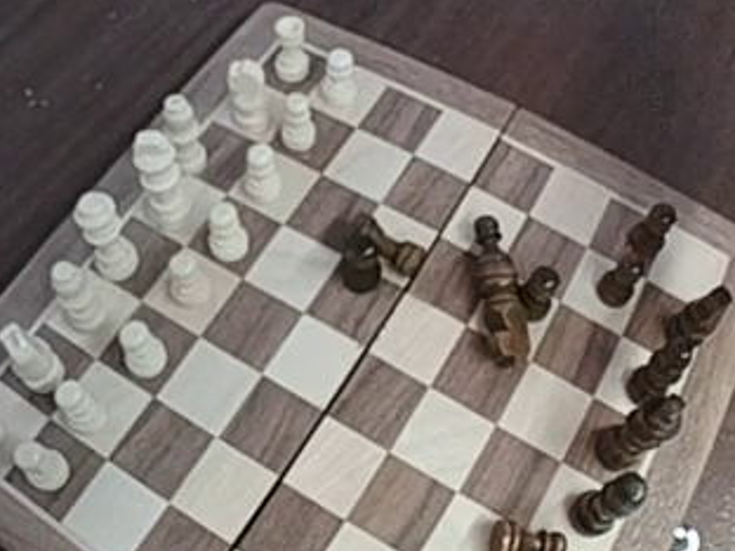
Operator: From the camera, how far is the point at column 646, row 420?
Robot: I'd say 25.7 centimeters.
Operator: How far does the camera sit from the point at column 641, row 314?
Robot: The depth is 32.6 centimeters.
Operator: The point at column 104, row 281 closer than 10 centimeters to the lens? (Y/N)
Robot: N.
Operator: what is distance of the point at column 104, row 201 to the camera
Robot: Approximately 28.3 centimeters.
